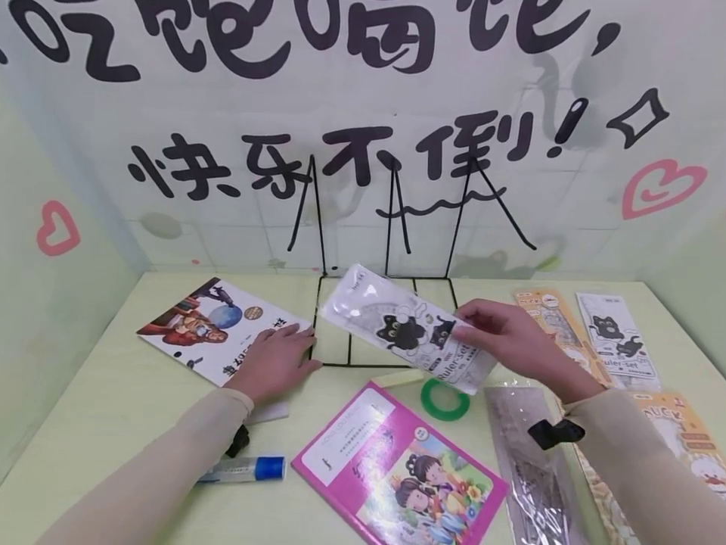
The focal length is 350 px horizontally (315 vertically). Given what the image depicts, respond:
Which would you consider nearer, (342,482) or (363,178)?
(342,482)

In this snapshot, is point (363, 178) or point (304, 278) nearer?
point (363, 178)

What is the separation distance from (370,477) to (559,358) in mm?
266

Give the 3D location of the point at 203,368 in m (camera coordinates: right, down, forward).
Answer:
(-0.238, 0.158, 0.525)

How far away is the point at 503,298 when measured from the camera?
65.1 cm

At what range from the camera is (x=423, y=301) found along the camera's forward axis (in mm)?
395

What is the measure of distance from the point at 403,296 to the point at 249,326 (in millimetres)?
307

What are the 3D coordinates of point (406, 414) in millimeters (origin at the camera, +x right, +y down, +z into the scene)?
(59, 213, 478)

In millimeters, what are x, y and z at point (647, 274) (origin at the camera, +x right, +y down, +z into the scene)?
(524, 5, 649)

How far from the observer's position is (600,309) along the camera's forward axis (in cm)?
62.5

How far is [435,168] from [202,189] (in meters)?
0.344

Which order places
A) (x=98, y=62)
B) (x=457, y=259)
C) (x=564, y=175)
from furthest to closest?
(x=457, y=259), (x=564, y=175), (x=98, y=62)

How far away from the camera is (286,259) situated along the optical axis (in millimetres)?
664

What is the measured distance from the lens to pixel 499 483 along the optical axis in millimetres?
418

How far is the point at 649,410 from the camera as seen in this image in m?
0.486

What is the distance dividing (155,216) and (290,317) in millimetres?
287

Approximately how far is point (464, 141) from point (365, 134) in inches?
5.12

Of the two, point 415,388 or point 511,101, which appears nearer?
point 511,101

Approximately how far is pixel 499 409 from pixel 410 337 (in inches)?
8.28

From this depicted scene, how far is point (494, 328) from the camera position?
402mm

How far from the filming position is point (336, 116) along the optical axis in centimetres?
44.4

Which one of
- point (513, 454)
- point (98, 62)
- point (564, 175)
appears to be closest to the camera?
point (98, 62)

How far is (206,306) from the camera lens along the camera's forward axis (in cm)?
61.2
